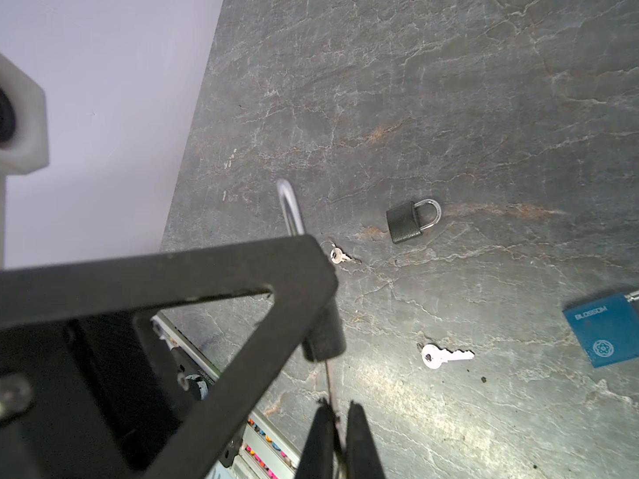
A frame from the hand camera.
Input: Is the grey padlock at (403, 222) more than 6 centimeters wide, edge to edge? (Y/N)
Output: N
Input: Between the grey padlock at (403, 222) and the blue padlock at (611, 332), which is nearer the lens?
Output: the blue padlock
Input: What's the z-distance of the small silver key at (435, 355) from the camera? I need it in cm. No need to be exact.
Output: 26 centimeters
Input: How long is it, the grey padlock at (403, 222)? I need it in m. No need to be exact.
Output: 0.05 meters
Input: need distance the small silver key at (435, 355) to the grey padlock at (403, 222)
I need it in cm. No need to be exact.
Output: 12 centimeters
